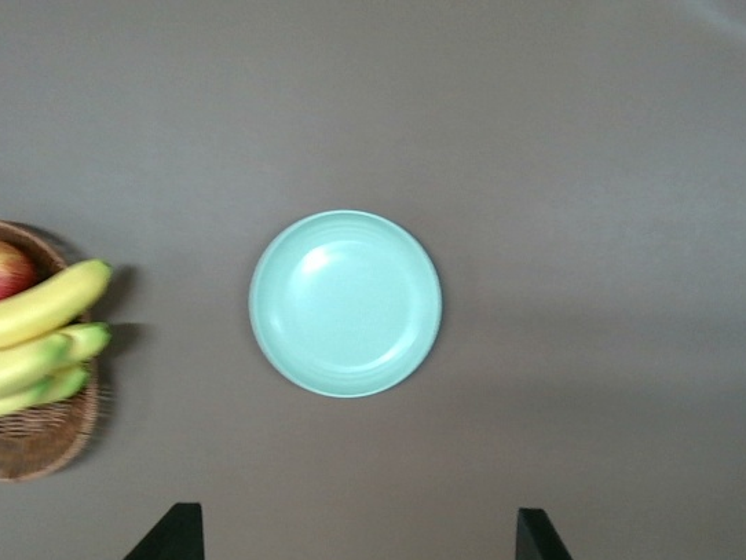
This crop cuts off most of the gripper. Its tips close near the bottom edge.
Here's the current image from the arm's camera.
**Along the gripper's pointing direction, how far is the fingertip plane from the plate @ <344, 295>? Roughly is fine.**
426 millimetres.

**What translation, sideways and vertical only, points the jaws at the plate @ <344, 295>? Roughly is fine.**
44 millimetres to the left and 70 millimetres up.

